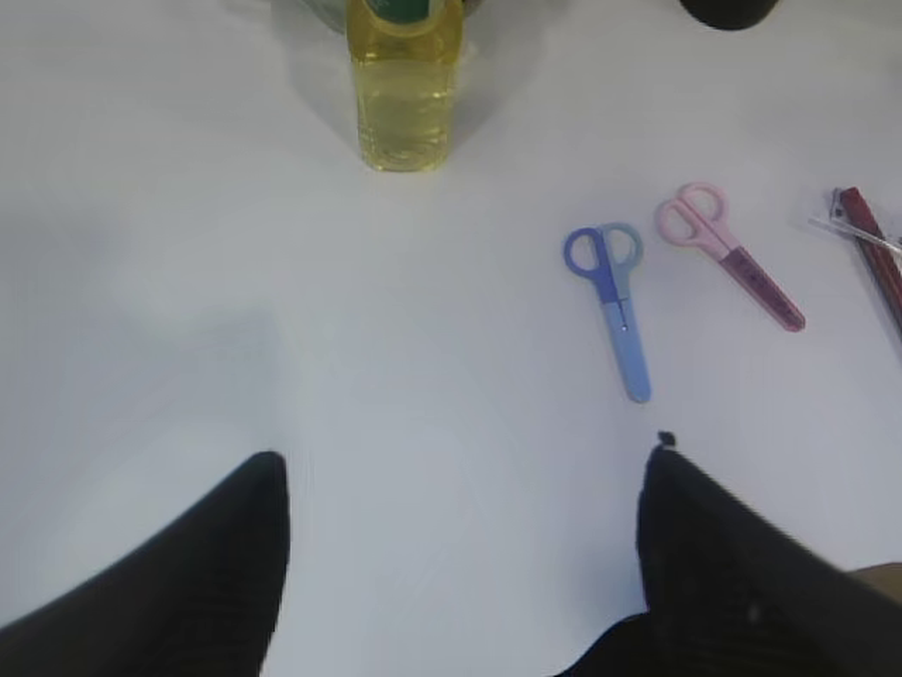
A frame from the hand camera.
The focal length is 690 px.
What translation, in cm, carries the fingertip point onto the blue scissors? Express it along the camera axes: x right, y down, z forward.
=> 10.2, -6.1, 34.3
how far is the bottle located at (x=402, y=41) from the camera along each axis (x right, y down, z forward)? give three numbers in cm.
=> -2.5, -13.6, 34.8
